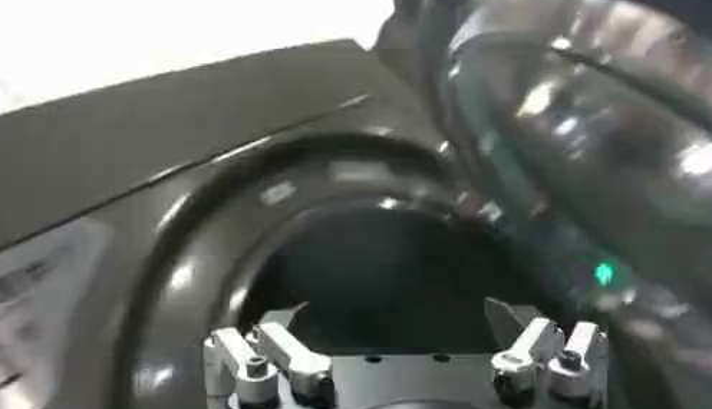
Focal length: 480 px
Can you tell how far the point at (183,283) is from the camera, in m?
From the lens, the point at (183,283) is about 0.428 m away.
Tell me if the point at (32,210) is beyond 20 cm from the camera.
Yes
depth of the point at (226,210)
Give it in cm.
The point at (226,210) has a depth from the camera of 48.7 cm.
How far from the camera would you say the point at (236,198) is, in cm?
Relative to the camera, the point at (236,198) sits at a depth of 49.7 cm.
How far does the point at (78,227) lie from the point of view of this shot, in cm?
The point at (78,227) lies at roughly 41.4 cm from the camera.
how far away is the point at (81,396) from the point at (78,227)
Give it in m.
Straight-line distance, the point at (78,227) to the point at (81,396): 0.140 m.
